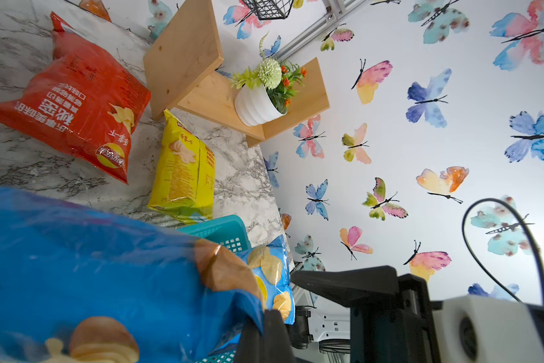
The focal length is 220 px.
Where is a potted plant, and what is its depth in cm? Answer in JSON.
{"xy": [263, 100], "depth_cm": 56.4}
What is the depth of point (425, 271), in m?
0.67
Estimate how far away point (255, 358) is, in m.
0.07
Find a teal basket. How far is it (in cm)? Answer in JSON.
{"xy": [224, 231], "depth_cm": 46.9}
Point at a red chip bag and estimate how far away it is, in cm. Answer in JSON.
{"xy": [83, 102], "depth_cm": 31.0}
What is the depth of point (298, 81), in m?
0.62
